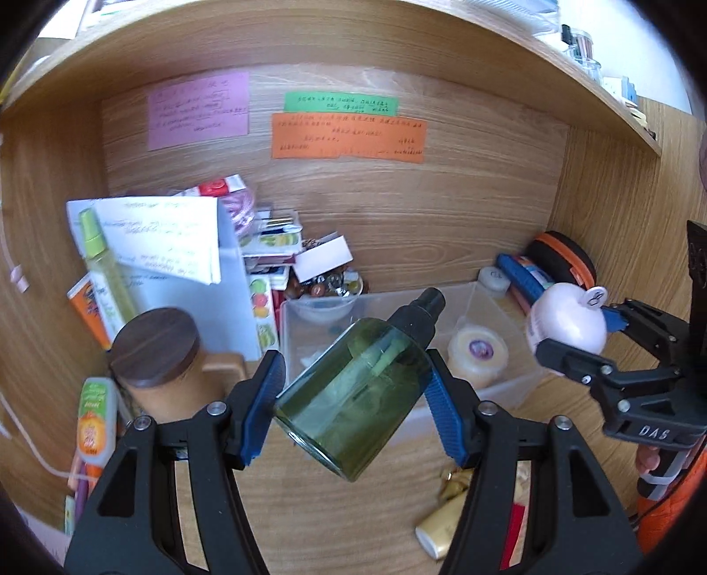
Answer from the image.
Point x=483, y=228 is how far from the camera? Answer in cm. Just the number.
43.5

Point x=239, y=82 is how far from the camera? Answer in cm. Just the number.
24.0

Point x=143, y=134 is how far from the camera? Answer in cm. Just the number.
23.6

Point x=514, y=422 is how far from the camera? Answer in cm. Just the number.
6.4

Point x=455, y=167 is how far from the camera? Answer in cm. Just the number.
36.4

